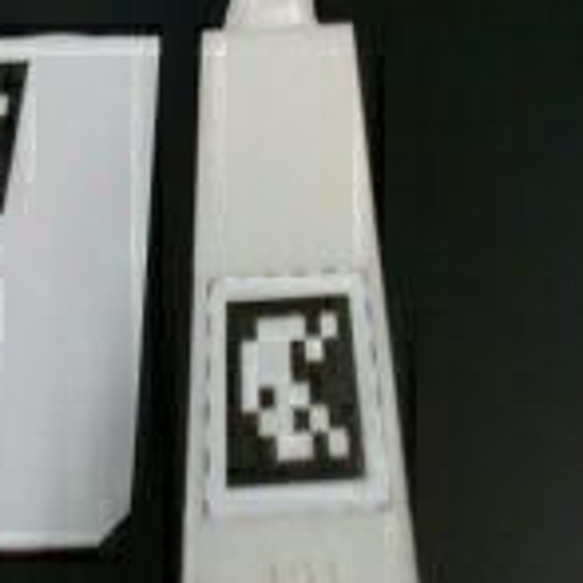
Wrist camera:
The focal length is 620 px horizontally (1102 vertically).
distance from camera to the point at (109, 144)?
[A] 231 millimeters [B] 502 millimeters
[A]
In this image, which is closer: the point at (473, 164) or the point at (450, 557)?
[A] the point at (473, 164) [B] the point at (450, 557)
[B]
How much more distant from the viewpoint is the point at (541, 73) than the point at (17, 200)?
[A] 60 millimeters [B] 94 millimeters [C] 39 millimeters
[C]
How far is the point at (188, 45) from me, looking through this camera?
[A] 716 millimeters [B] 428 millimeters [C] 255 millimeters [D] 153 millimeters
[C]
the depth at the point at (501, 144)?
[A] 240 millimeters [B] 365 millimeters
[A]
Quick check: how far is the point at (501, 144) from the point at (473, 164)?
13 millimeters
